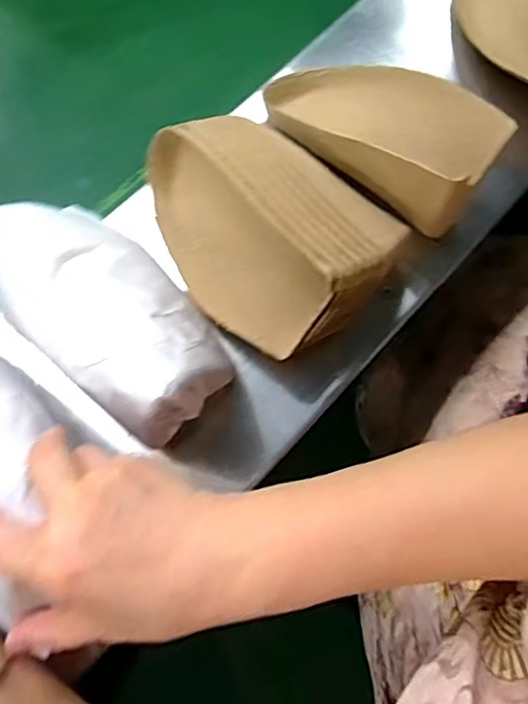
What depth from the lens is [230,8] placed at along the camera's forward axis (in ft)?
2.671

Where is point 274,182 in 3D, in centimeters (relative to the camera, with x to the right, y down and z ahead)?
(0.7, -11.5, 37.6)

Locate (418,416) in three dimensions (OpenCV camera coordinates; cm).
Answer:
(15.2, 5.7, 59.8)

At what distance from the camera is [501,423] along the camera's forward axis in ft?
1.027

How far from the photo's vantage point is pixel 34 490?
32.3cm

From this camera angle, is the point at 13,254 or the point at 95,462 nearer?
the point at 95,462

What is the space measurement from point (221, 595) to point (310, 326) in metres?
0.169

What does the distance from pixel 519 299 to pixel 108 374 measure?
43.1 centimetres

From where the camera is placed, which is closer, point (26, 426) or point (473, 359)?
point (26, 426)

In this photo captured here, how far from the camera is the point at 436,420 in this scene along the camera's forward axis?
22.44 inches

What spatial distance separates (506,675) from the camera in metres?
0.332

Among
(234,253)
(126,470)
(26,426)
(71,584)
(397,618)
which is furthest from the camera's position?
(397,618)

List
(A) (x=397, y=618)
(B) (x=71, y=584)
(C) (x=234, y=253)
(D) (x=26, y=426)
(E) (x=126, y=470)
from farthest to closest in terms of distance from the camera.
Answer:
1. (A) (x=397, y=618)
2. (C) (x=234, y=253)
3. (D) (x=26, y=426)
4. (E) (x=126, y=470)
5. (B) (x=71, y=584)

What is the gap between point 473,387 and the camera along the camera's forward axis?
0.572 meters

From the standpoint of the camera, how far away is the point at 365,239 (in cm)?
38.0

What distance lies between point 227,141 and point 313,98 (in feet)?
0.485

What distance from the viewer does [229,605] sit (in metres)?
0.302

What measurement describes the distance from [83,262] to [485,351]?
39.6 centimetres

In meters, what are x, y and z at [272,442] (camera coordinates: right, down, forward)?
(0.007, 0.071, 0.526)

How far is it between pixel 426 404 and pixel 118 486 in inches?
14.31

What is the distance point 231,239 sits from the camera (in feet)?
1.408

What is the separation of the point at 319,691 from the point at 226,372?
741 mm

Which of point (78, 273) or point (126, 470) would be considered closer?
point (126, 470)
